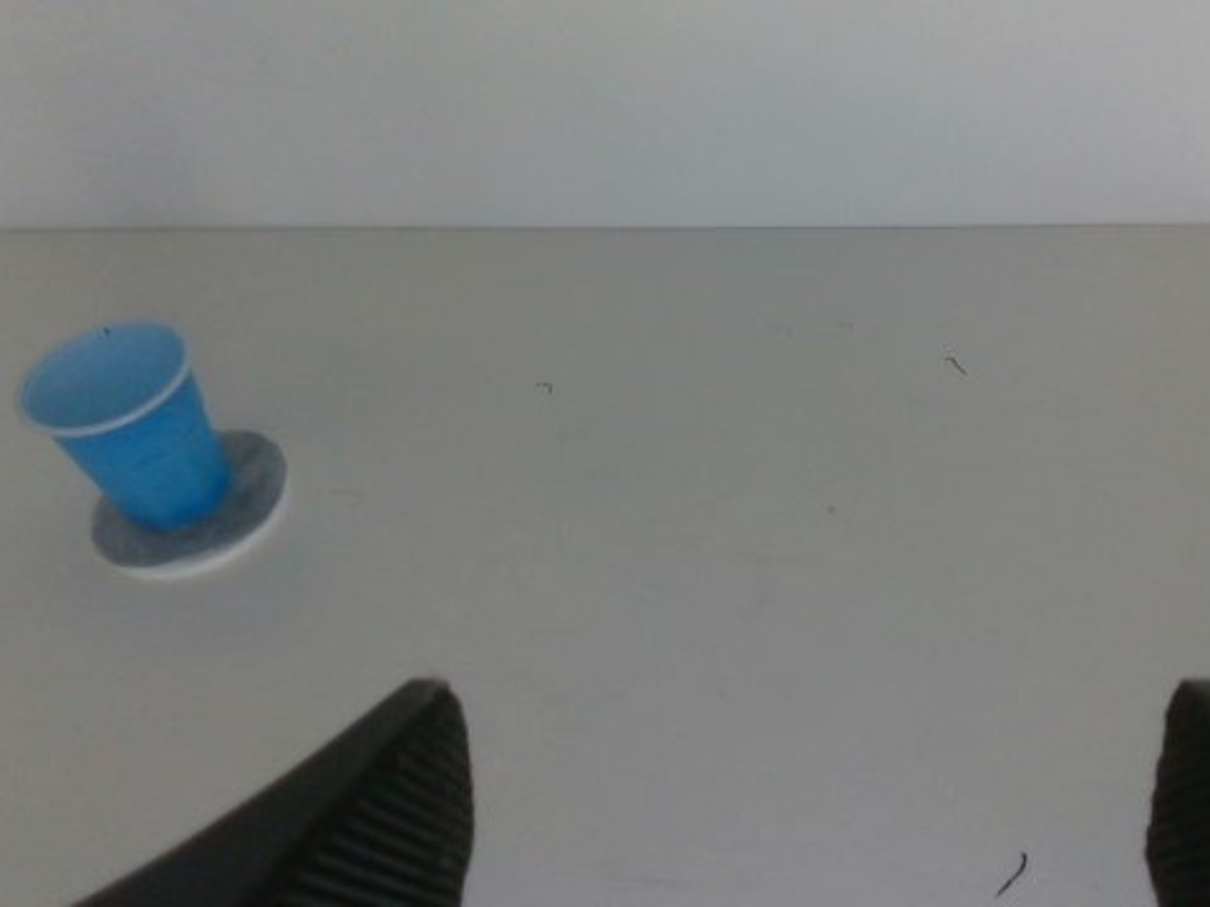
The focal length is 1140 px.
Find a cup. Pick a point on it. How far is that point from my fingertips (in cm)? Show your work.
Where the fingertips would meet: pixel (809, 766), depth ≈ 11.9 cm
Cup: pixel (109, 394), depth ≈ 48.7 cm
Ahead = object depth - fingertip depth = 48.7 - 11.9 = 36.8 cm
Right of the fingertips ≈ -27.5 cm
Down from the fingertips ≈ -6.0 cm
Straight-line distance = sqrt(ahead^2 + right^2 + down^2) = sqrt(36.8^2 + (-27.5)^2 + (-6.0)^2) = 46.3 cm
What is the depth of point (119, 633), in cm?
49.4
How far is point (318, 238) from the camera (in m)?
0.69
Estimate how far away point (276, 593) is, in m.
0.50
